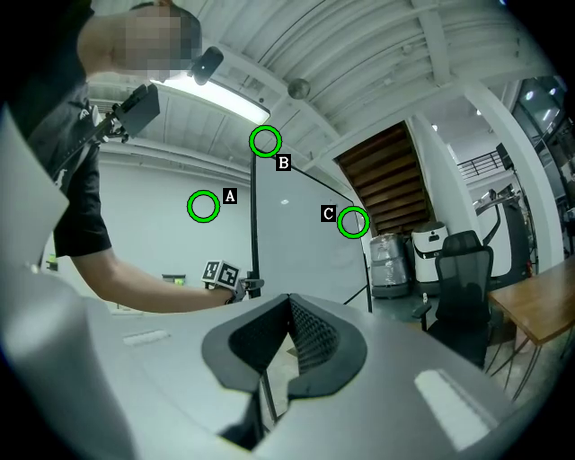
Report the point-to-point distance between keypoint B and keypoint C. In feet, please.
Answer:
~5.4ft
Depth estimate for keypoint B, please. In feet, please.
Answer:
~5.9ft
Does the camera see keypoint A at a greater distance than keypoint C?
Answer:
yes
